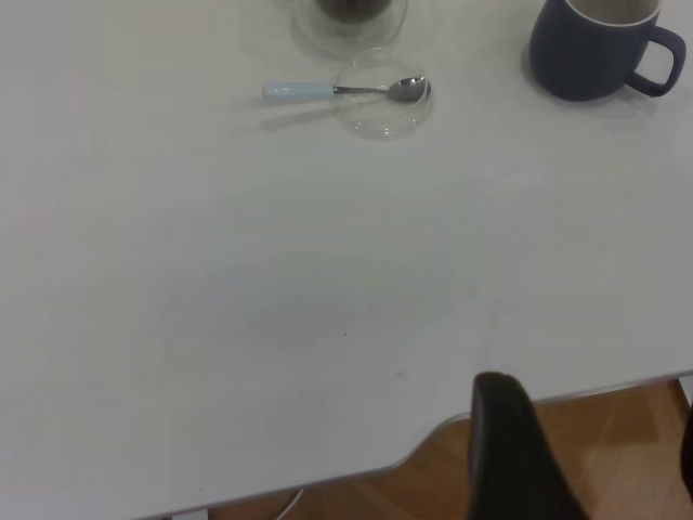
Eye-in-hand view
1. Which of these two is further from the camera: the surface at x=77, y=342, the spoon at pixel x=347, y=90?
the spoon at pixel x=347, y=90
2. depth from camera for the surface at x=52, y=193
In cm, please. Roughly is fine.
54 centimetres
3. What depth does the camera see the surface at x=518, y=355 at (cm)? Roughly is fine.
49 centimetres
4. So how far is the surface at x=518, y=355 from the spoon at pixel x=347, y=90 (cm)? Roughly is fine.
28 centimetres
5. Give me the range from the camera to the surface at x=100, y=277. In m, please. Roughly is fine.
0.51 metres
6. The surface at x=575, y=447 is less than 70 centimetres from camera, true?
no
